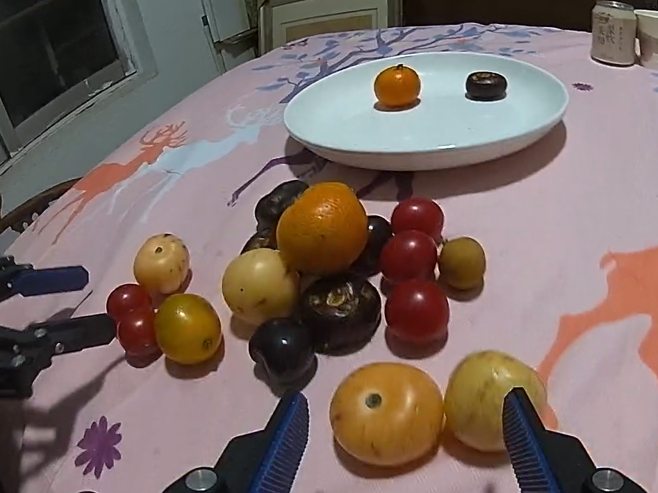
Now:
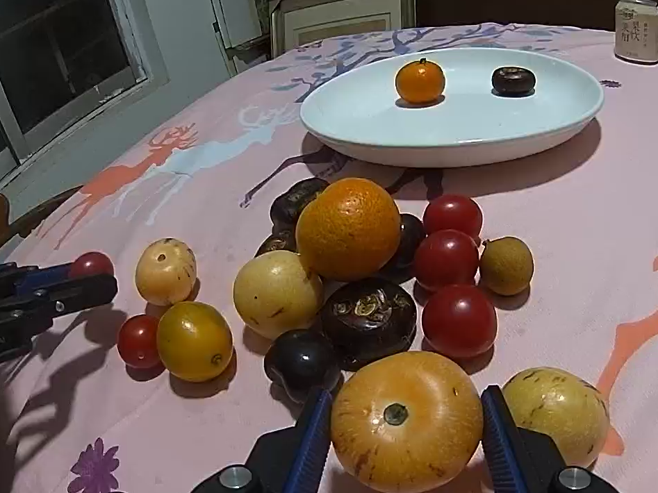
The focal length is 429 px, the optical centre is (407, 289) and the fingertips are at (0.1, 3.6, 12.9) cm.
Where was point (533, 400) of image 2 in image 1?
[485, 376]
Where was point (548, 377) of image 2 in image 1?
[497, 357]
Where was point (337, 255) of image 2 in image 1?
[311, 253]
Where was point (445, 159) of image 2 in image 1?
[416, 163]
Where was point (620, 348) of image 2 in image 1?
[561, 337]
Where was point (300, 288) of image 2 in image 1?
[280, 281]
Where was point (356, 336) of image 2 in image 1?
[327, 323]
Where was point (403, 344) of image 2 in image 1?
[369, 330]
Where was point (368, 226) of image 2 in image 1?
[338, 229]
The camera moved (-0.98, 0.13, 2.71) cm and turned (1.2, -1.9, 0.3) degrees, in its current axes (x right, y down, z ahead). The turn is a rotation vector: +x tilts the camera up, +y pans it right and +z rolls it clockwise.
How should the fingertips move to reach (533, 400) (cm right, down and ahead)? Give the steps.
Same point in image 1: (485, 376)
Lens distortion: too large to triangulate
Depth by eye ≈ 12.0 cm
Right of the camera ≈ 3.7 cm
Down from the camera ≈ 3.3 cm
From the fingertips = (right, down, depth) - fingertips = (3.7, 3.3, 12.0) - (0.1, 3.6, 12.9) = (3.6, -0.3, -0.9) cm
Between the fingers? maybe
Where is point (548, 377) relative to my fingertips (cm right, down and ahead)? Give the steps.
Same point in image 1: (497, 357)
Lens distortion: too large to triangulate
Depth by eye ≈ 12.6 cm
Right of the camera ≈ 4.4 cm
Down from the camera ≈ 2.7 cm
From the fingertips = (right, down, depth) - fingertips = (4.4, 2.7, 12.6) - (0.1, 3.6, 12.9) = (4.3, -0.9, -0.3) cm
Between the fingers? maybe
